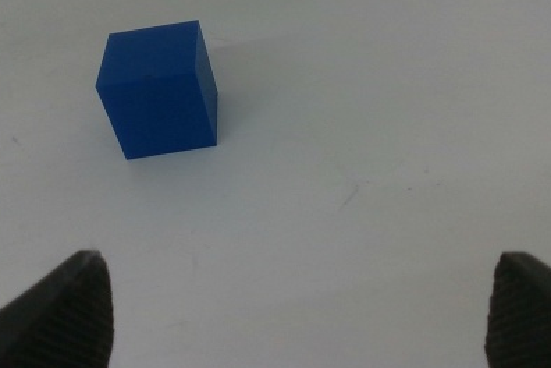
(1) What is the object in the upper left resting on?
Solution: A pale, flat surface
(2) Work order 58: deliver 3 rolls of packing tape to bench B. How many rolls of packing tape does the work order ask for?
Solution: 3 rolls
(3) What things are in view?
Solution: A blue cube, a pale surface and two dark gripper fingers
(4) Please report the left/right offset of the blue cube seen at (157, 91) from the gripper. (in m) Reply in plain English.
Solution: 0.062 meters left to line up with the blue cube seen at (157, 91).
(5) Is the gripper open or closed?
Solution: Open
